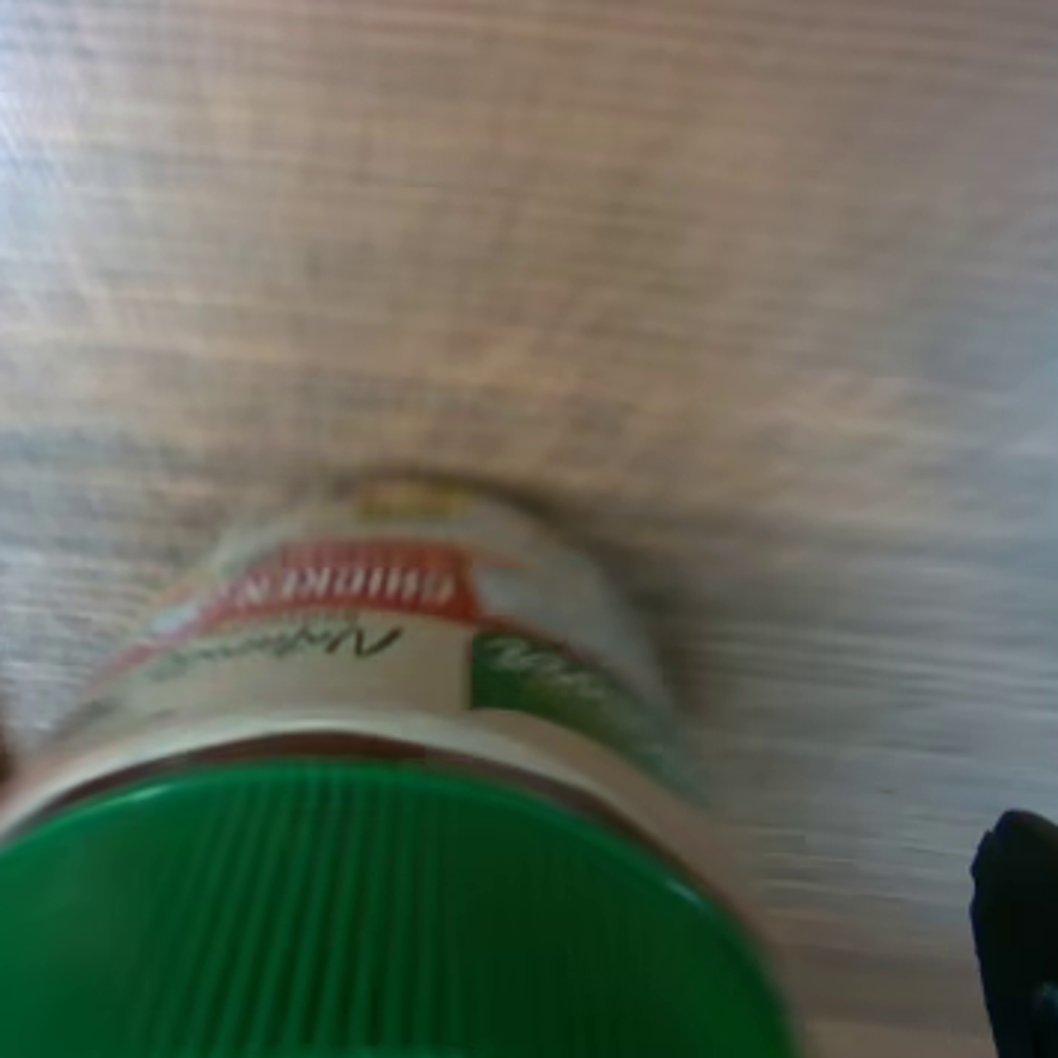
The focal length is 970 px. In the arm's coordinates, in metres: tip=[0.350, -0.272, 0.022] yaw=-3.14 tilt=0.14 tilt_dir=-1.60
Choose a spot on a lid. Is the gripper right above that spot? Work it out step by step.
Lid: at (265, 913)
Going straight down, the gripper lands at: (465, 711)
Error right in the image ≈ -0.011 m
Error up in the image ≈ 0.024 m, ignoring height (the point only appears below the landing spot because of the viewpoint)
Image right, in the arm's axes = (cos(yaw), sin(yaw)) = (cos(-3.14), sin(-3.14)) = (-1.000, -0.002)
Image up, in the arm's axes = (-sin(yaw), cos(yaw)) = (0.002, -1.000)
Move = error right × image right + error up × image up = -0.011 × (-1.000, -0.002) + 0.024 × (0.002, -1.000) = (0.011, -0.024) m
Goal = tip + move = (0.350, -0.272) + (0.011, -0.024) = (0.361, -0.296) m
Distance to move = √(0.011² + (-0.024)²) = 0.026 m
Lined up (within 0.02 m)? 0.026 ≥ 0.02, so no
